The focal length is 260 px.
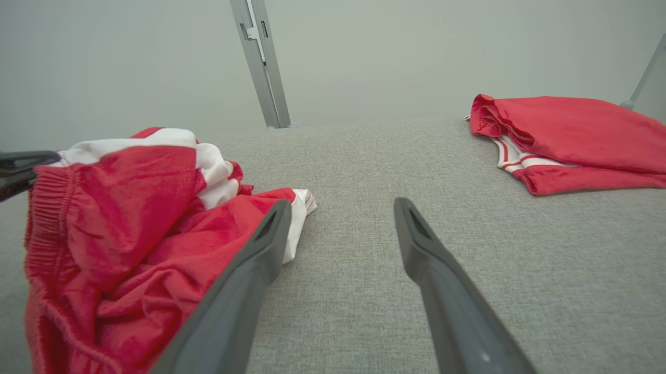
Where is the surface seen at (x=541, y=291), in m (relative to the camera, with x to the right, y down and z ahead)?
(0.134, 0.068, 0.161)

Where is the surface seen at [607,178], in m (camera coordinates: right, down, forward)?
(0.252, -0.007, 0.225)

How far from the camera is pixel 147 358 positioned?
0.137 meters

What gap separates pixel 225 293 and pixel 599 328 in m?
0.205

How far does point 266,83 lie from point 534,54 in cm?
67.3

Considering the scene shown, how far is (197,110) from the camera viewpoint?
74.9cm

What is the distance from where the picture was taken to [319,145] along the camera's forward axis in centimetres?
34.7

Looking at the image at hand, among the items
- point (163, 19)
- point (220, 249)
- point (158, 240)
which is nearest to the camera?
point (220, 249)

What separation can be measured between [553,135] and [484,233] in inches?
5.94

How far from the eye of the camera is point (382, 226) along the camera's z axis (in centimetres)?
21.5

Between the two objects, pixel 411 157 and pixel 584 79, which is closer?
pixel 411 157

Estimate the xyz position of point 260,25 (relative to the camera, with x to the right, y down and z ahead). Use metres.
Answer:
(-0.171, -0.386, 0.608)

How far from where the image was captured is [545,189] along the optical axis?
0.221 meters

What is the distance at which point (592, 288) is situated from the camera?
158 mm

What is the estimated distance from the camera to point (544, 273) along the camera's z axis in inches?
6.68

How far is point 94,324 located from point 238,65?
2.175 feet

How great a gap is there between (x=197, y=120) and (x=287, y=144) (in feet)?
1.806

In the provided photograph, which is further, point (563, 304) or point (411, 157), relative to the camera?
point (411, 157)

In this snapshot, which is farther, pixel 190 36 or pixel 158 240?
pixel 190 36

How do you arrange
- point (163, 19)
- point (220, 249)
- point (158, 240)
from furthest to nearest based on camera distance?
point (163, 19) > point (158, 240) > point (220, 249)

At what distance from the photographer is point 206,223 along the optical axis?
187 millimetres

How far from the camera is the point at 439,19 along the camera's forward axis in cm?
57.6

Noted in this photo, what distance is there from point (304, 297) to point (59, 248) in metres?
0.149
